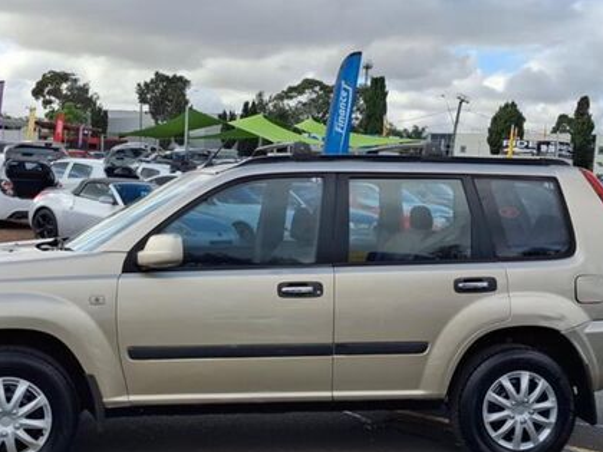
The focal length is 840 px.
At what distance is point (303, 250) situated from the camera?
4.65 m

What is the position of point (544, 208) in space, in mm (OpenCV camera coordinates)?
(1429, -100, 5078)

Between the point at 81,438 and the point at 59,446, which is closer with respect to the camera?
the point at 59,446

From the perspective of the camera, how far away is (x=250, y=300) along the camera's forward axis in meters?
4.45

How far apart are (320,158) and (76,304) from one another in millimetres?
1602

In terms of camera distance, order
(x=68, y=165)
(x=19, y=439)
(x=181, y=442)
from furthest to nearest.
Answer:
(x=68, y=165), (x=181, y=442), (x=19, y=439)

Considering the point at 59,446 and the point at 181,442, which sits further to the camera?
the point at 181,442

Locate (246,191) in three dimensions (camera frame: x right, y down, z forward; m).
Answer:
(-0.31, -0.19, 4.69)

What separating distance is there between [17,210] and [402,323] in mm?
13465

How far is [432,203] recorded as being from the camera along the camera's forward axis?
4.93 meters

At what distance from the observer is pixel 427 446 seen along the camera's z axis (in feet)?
17.3

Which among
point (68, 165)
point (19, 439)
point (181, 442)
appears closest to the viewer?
point (19, 439)

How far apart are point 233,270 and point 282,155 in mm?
783

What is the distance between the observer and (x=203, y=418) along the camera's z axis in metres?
5.68

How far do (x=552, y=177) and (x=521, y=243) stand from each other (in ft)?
1.61

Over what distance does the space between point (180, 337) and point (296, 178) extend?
1.12 meters

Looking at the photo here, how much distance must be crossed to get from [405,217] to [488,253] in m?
0.52

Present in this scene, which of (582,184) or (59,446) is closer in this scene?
(59,446)

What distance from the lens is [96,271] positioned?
172 inches

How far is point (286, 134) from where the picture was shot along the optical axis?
30654 millimetres

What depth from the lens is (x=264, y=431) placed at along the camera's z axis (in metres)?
5.46

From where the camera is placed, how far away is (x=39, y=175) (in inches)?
662

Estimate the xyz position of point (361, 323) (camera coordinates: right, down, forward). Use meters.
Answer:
(0.32, 0.53, 4.59)
